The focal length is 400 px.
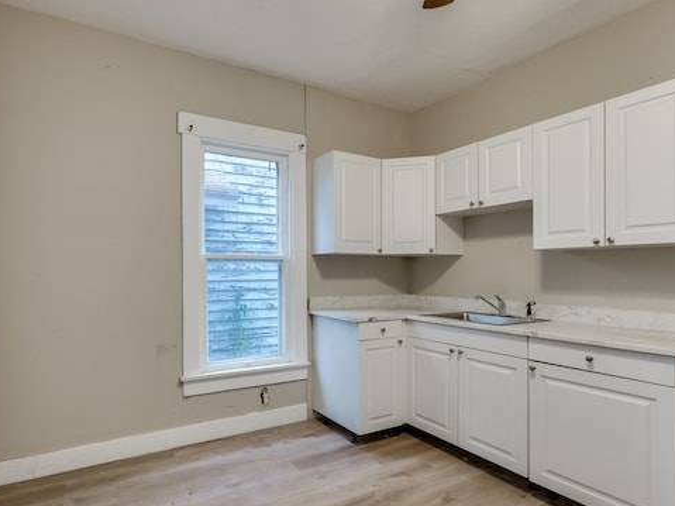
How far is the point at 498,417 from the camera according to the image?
2.49 metres

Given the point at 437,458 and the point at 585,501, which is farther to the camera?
the point at 437,458

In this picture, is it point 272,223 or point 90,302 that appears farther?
point 272,223

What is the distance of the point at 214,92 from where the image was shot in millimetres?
2997

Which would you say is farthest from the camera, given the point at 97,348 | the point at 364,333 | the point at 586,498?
the point at 364,333

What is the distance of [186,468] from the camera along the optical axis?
7.96 feet

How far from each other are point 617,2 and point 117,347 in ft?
12.1

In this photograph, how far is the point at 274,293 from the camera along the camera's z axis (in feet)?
10.8

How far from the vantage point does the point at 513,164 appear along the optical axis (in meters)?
2.84

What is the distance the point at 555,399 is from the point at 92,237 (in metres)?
2.87

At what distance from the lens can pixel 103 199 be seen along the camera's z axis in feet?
8.24

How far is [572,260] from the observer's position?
2.81 metres

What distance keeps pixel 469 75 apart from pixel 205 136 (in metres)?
2.13

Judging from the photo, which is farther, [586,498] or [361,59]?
[361,59]

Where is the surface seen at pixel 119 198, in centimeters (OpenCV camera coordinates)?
(-146, -36, 257)

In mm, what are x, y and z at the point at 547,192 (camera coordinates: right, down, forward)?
(1275, -367, 2634)

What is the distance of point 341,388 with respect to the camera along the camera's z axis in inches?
120

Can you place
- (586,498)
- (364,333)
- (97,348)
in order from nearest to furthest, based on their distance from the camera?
(586,498)
(97,348)
(364,333)

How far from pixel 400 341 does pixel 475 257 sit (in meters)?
0.97

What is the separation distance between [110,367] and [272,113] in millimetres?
2242

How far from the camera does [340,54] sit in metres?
2.97

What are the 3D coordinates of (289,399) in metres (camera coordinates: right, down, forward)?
(-0.40, 1.21, 3.25)

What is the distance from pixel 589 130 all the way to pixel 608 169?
0.83 ft
